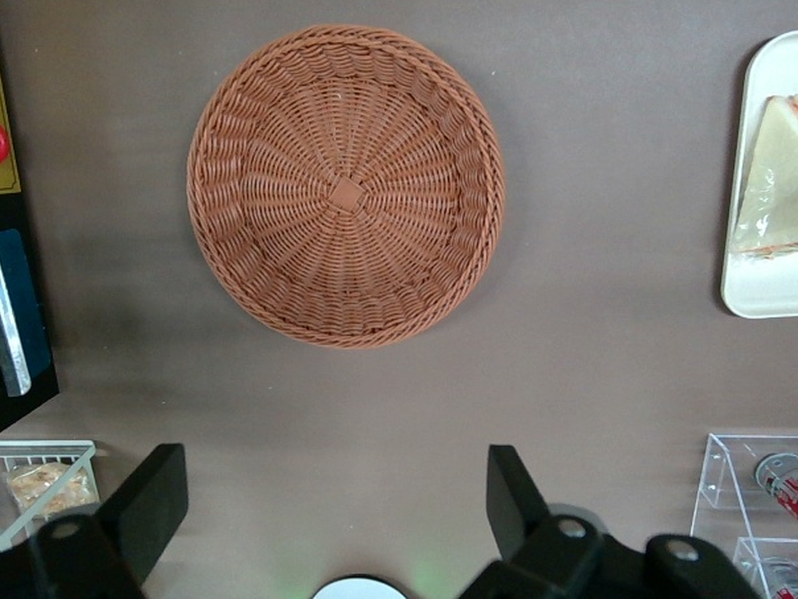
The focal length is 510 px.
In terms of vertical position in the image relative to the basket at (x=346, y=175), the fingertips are further down.
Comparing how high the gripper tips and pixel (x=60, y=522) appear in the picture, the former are higher.
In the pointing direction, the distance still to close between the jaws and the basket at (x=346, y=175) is 36 cm.
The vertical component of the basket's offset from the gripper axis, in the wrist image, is 11 cm up.
